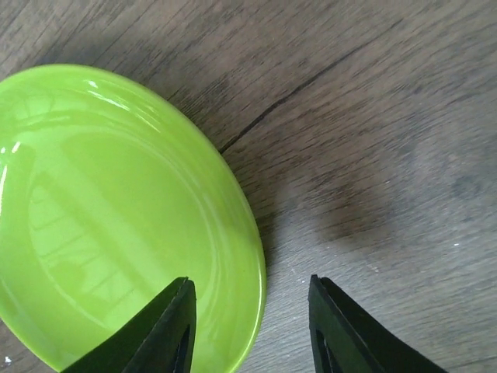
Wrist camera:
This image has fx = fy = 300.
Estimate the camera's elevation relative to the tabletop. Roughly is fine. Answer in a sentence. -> The camera is 11 cm above the tabletop.
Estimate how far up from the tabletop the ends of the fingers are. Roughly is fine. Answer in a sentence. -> To bring its tips level with the tabletop, the hand must descend 3 cm.
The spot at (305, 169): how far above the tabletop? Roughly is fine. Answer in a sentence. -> The spot at (305, 169) is 0 cm above the tabletop.
